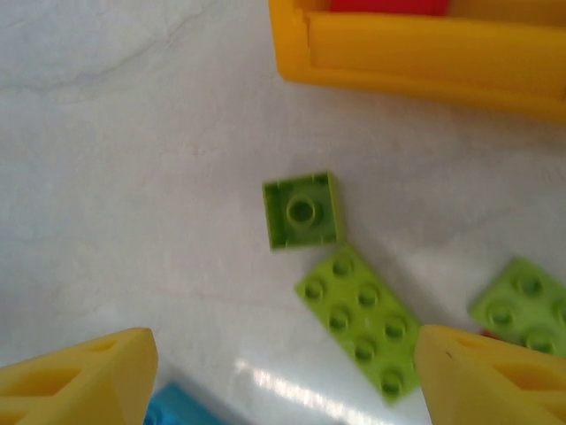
Query: If you spun the picture half a turn, which of the long blue lego at pixel x=172, y=406 or the lime green brick at pixel x=352, y=301 would sit lower in the frame?
Result: the lime green brick
Query: In the picture, if the lime green brick at pixel x=352, y=301 slid a little to the left, would the sideways gap between the lime green brick at pixel x=352, y=301 and the long blue lego at pixel x=172, y=406 widen?
Result: no
Query: Going left to right through the image, is the long blue lego at pixel x=172, y=406 the first of the lime green brick at pixel x=352, y=301 and the long blue lego at pixel x=172, y=406 you would count?
Result: yes
